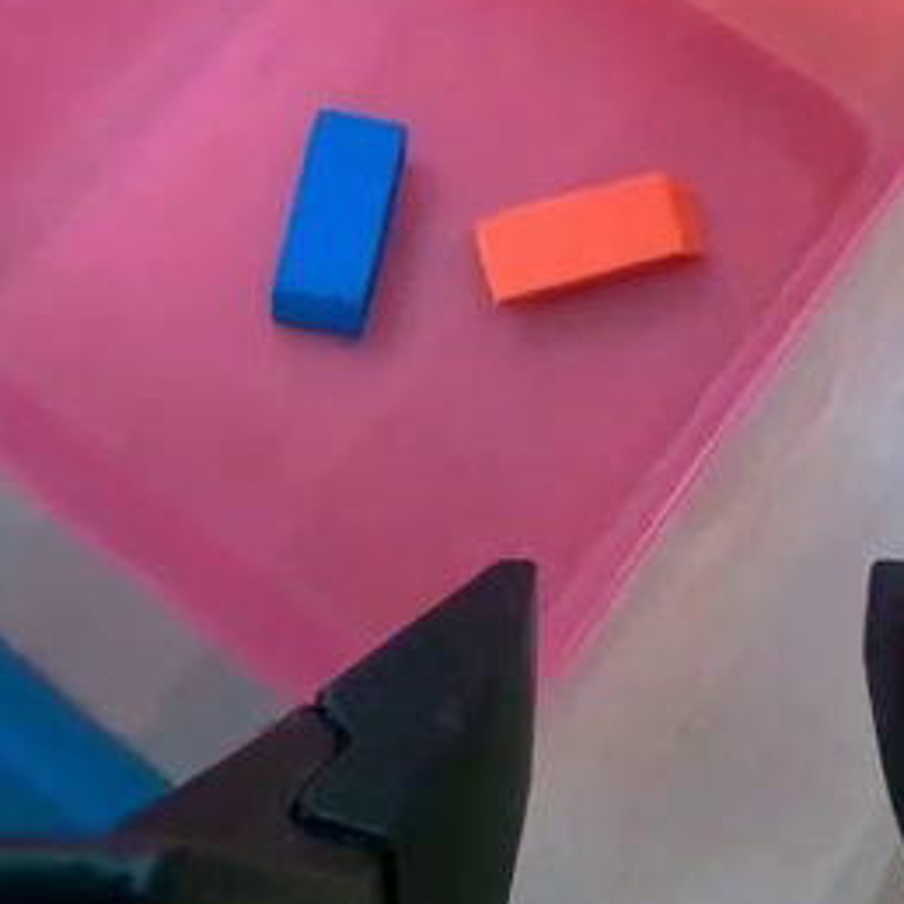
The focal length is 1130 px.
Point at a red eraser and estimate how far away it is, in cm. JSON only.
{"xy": [584, 232], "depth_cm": 25.0}
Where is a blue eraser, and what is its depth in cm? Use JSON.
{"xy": [336, 218], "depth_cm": 24.9}
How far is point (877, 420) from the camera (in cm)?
25.4
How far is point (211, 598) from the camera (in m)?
0.239
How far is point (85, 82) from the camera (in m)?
0.265
